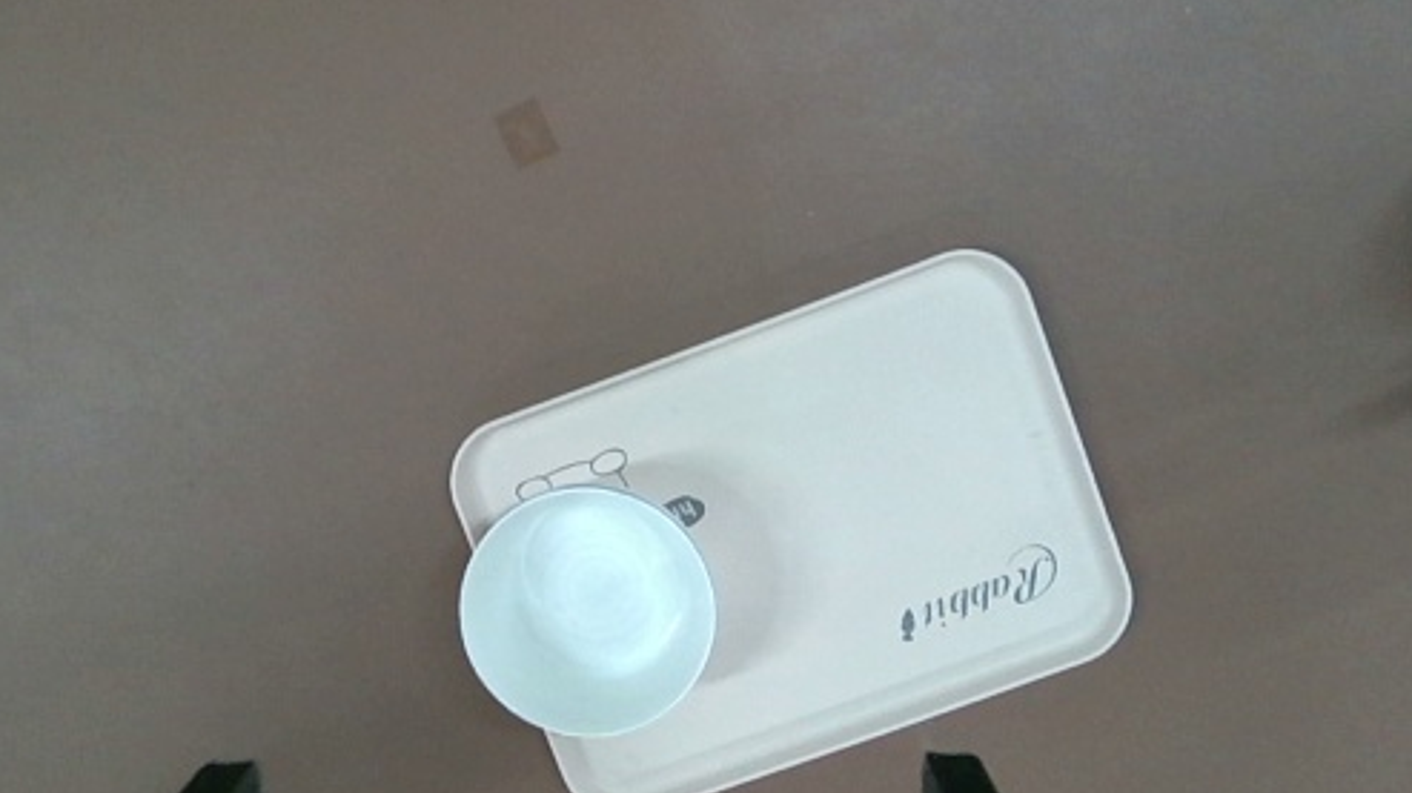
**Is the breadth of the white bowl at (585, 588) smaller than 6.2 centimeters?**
Nope.

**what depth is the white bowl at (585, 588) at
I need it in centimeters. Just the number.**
55.3

